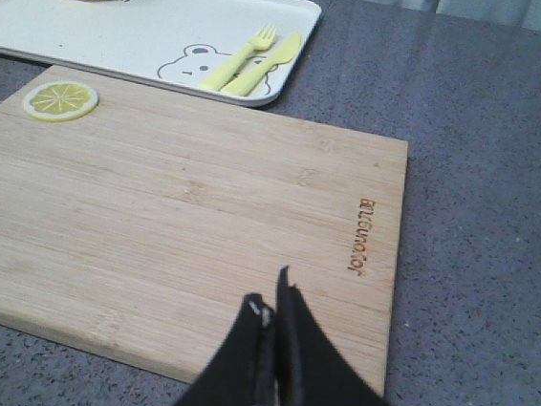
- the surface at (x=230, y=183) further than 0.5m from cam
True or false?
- False
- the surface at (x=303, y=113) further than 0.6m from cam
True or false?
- False
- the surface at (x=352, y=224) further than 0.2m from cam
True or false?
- True
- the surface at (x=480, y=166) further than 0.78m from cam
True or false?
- False
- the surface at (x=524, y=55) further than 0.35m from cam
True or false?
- True
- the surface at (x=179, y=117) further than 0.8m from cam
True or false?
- False
